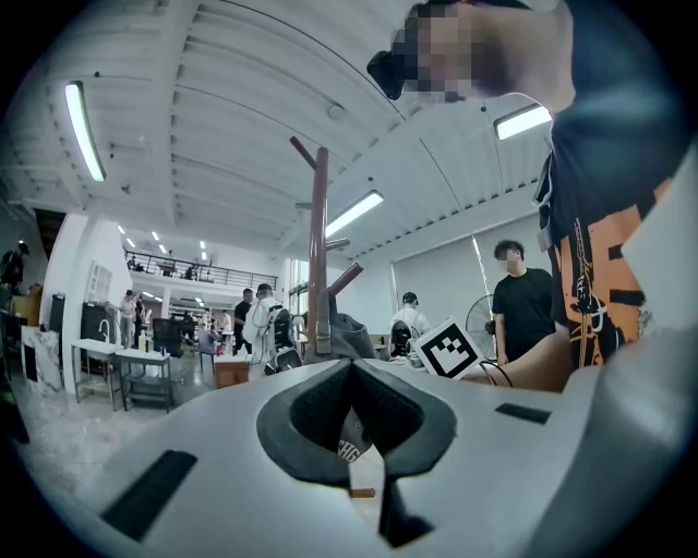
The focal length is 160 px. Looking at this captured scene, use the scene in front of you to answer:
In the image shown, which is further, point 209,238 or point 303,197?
point 209,238

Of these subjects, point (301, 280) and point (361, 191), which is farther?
point (301, 280)

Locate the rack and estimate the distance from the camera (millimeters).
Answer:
(317, 252), 297 millimeters

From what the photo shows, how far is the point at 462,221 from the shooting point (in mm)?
2413

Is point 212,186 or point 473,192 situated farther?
point 473,192

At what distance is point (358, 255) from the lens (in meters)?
4.105

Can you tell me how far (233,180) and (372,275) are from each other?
123.42 inches

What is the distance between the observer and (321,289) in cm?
27.3

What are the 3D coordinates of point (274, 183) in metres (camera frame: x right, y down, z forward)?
(-0.935, -1.153, 1.751)

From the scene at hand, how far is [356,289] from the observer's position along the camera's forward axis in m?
4.140

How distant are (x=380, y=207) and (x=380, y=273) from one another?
1.620 metres

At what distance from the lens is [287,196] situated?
1998 millimetres

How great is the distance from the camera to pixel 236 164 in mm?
1372

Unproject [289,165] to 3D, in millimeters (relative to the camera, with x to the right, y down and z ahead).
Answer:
(-666, -1228, 1530)

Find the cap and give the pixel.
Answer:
(347,336)

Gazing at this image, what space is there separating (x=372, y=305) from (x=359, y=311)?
1.444ft

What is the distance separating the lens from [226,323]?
5307 mm

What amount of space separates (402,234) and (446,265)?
103.8 centimetres

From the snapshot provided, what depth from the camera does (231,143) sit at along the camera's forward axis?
1129 mm
